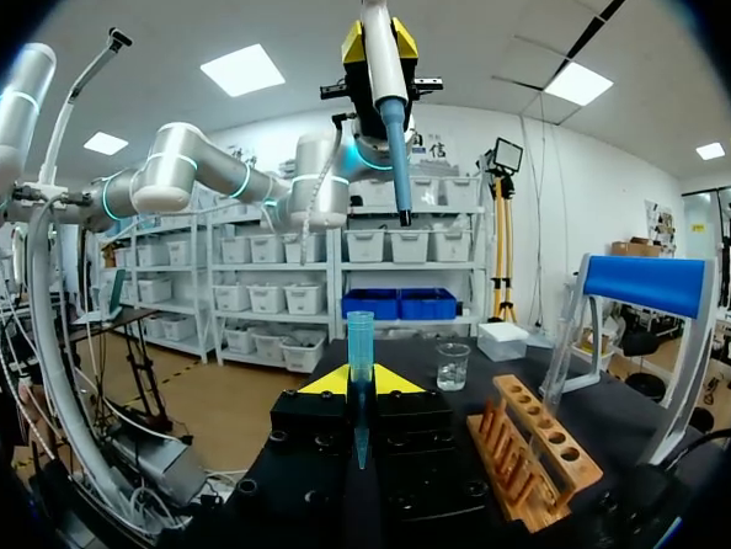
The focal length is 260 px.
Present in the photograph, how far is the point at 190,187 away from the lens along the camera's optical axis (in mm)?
420

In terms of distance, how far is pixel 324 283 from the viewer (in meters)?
2.166

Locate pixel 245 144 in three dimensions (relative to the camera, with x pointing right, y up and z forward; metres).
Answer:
(-1.379, 1.494, 2.492)

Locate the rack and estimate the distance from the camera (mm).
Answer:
(538, 447), 191 mm

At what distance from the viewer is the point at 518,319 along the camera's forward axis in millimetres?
2316

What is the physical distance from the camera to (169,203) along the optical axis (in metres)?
0.386

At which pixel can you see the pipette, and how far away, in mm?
[383,72], 134 mm

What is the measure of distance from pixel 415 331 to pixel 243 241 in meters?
1.715

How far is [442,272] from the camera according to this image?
2.406 m

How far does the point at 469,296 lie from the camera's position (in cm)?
238.1

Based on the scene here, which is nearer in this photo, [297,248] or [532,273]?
[297,248]

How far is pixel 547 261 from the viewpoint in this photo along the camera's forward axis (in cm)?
226.5

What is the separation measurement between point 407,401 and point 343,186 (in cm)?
38.3

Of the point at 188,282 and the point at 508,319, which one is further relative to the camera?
the point at 188,282

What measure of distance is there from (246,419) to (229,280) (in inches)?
63.18

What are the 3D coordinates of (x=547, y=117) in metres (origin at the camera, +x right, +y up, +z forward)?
(2.133, 1.831, 2.060)

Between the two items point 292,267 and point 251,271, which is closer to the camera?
point 292,267

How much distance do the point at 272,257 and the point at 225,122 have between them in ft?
6.295

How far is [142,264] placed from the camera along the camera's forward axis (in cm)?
215.8
